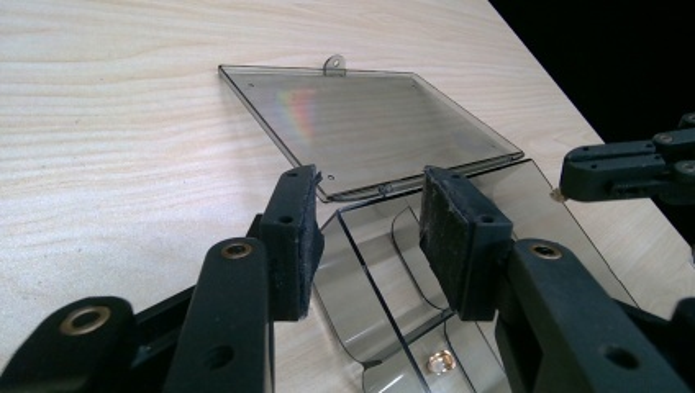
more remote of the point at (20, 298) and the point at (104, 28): The point at (104, 28)
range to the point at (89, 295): 5.1in
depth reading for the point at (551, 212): 9.8in
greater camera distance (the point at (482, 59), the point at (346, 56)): The point at (482, 59)
